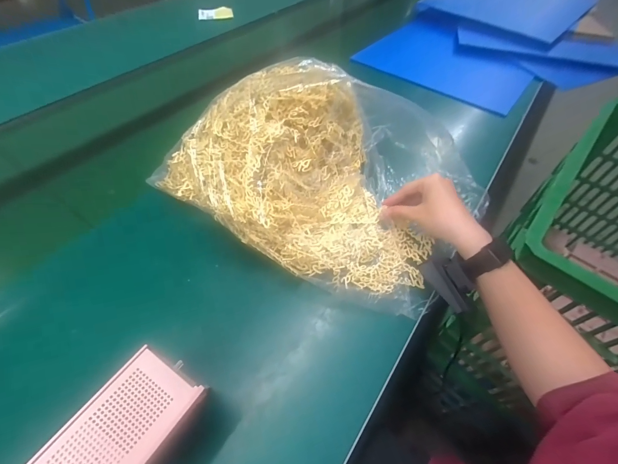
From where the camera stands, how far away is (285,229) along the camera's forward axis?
0.38 metres

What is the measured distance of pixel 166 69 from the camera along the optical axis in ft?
2.71

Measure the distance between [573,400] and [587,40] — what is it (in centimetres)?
101.1

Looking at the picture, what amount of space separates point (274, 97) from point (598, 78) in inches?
38.53

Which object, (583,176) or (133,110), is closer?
(583,176)

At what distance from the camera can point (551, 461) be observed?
0.798ft

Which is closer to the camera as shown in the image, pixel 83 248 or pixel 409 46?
pixel 83 248

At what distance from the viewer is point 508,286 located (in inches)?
12.14

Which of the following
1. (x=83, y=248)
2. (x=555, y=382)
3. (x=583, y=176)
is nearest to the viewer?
(x=555, y=382)

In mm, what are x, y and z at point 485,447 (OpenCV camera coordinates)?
(451, 549, 742)

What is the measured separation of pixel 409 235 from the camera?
0.42 metres

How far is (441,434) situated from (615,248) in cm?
64.8

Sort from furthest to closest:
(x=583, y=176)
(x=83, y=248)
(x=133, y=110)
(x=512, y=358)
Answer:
1. (x=133, y=110)
2. (x=583, y=176)
3. (x=83, y=248)
4. (x=512, y=358)

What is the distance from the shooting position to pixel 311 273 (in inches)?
14.56

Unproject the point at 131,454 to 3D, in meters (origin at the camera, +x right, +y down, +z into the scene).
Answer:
(-0.115, 0.144, 0.189)

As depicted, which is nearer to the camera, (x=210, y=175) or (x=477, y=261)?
(x=477, y=261)

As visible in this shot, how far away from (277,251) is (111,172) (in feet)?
1.32

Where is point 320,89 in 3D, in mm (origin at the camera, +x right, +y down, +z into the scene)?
(17, -206, 421)

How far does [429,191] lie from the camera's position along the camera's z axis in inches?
13.93

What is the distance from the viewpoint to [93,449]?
18.6 centimetres

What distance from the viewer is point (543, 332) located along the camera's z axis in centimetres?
29.3

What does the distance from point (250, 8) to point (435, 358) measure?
3.975ft

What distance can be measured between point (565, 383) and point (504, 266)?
12.1 cm
